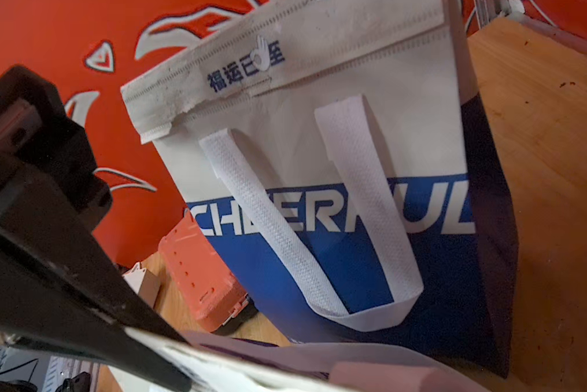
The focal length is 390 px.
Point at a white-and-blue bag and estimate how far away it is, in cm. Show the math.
Location: (314, 123)
Edge pixels: (273, 0), (451, 356)
Apparent size = sqrt((451 - 273)**2 + (356 - 0)**2) = 398 px
Real size ~ 22.3 cm
Distance from the camera = focal length * real size / apparent size = 390 * 22.3 / 398 = 21.9 cm
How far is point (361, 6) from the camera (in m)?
0.161
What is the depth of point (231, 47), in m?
0.204
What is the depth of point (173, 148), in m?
0.265
